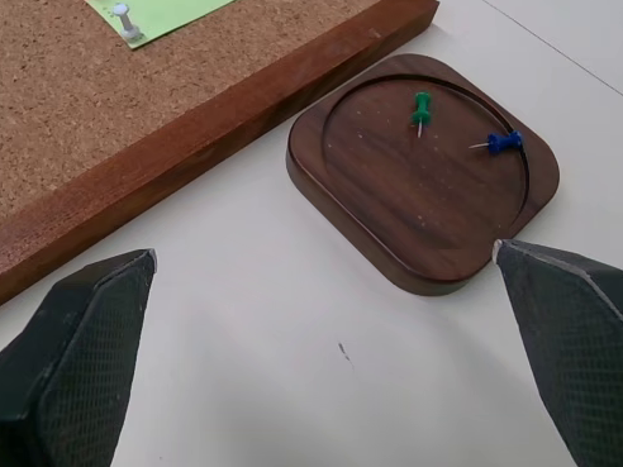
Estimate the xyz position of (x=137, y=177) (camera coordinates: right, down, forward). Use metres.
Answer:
(-0.061, -0.019, 0.169)

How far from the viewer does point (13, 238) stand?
153mm

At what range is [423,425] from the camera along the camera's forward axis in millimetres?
161

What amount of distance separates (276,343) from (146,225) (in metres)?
0.063

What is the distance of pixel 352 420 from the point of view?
6.26 inches

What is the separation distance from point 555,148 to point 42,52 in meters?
0.223

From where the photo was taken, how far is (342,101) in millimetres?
205

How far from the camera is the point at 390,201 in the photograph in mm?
187

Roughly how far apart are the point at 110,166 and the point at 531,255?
13.7 centimetres

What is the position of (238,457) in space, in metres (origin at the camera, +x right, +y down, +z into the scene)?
(-0.022, 0.066, 0.149)

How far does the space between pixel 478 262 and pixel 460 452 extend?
0.203 ft

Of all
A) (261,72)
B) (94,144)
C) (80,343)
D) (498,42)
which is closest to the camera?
(80,343)

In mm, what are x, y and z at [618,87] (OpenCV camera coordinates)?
(157, -75, 258)

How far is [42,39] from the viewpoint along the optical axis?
19.4 centimetres

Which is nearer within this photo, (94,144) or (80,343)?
(80,343)

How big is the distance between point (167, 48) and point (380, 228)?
116 mm

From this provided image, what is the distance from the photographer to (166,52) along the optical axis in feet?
0.656

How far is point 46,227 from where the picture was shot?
156 millimetres

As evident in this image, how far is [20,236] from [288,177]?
97mm

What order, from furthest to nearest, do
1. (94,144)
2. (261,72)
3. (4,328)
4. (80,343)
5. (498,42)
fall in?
(498,42) → (261,72) → (94,144) → (4,328) → (80,343)

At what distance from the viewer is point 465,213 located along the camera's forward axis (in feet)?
0.619

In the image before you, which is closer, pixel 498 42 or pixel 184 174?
pixel 184 174
